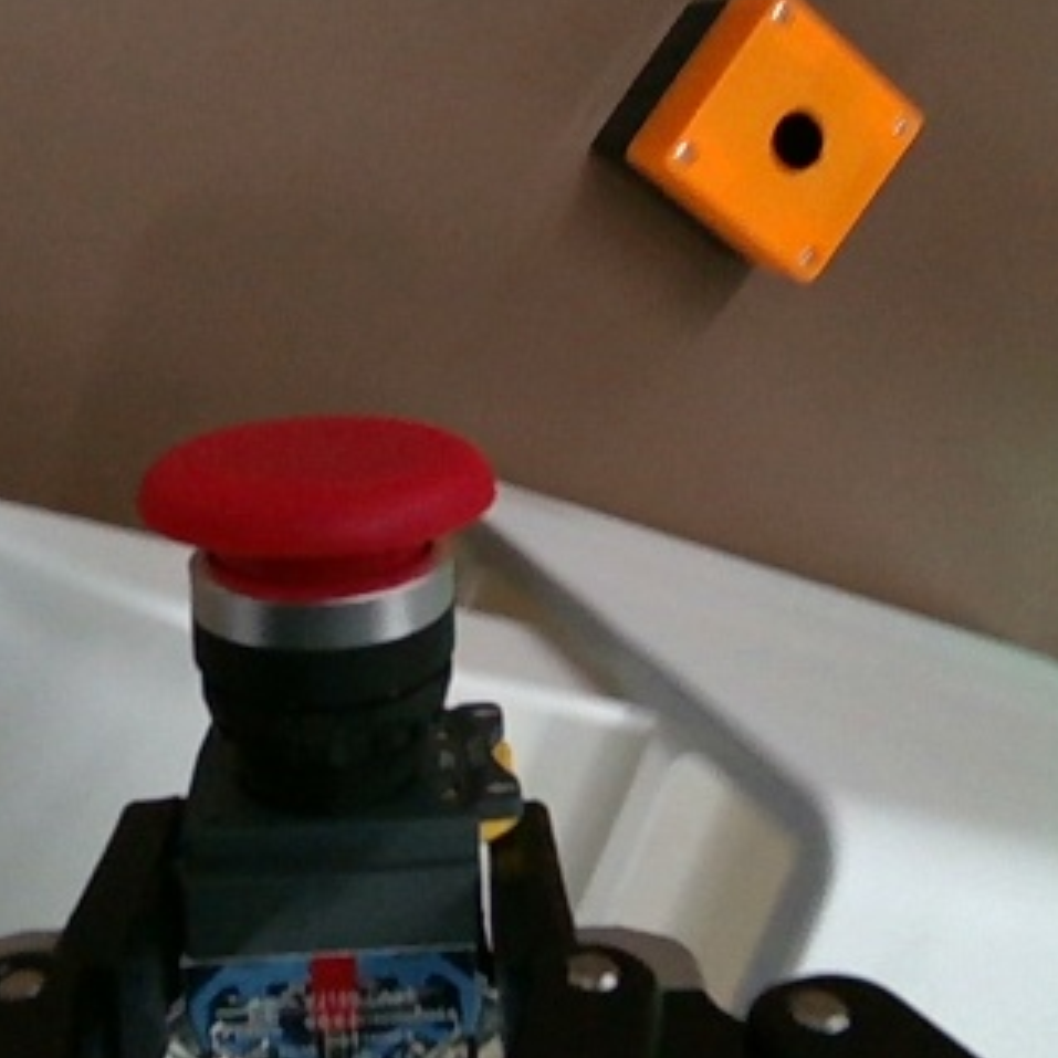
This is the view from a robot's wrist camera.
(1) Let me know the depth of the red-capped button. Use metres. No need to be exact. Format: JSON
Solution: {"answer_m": 0.13}
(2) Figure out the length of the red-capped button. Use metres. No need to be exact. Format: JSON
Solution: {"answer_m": 0.04}
